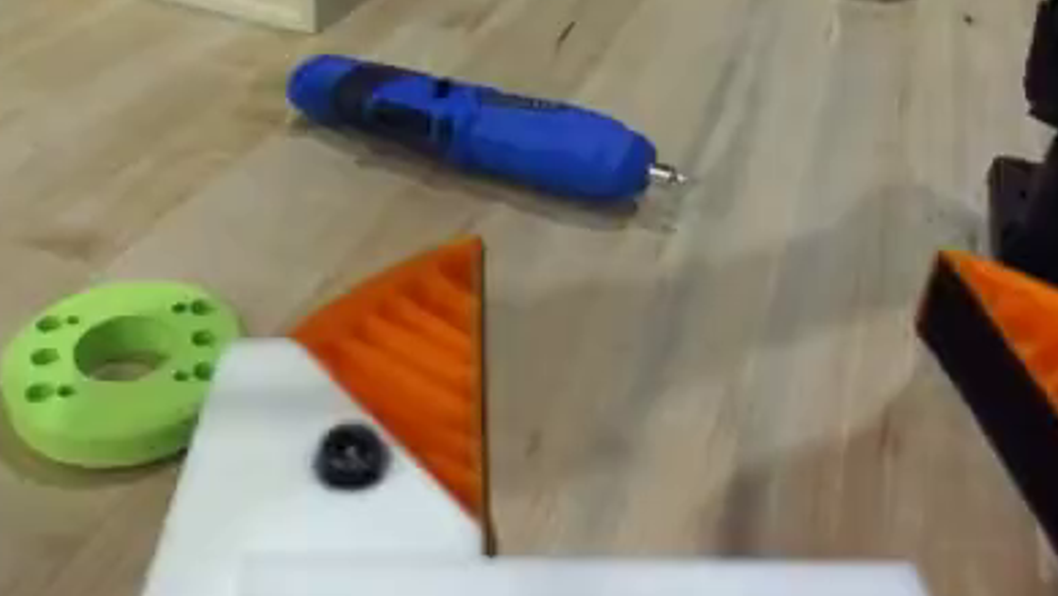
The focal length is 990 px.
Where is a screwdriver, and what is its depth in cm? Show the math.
Position in the image: (539, 142)
Opposite edges: (289, 81), (687, 180)
Size in the image = sqrt((687 - 289)^2 + (180 - 81)^2) = 410 px
True size ≈ 22.6 cm
Distance from the camera = focal length * true size / size in the image = 990 * 22.6 / 410 = 54.6 cm
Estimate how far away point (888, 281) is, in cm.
47.5
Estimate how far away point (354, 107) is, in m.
0.540
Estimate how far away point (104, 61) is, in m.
0.618
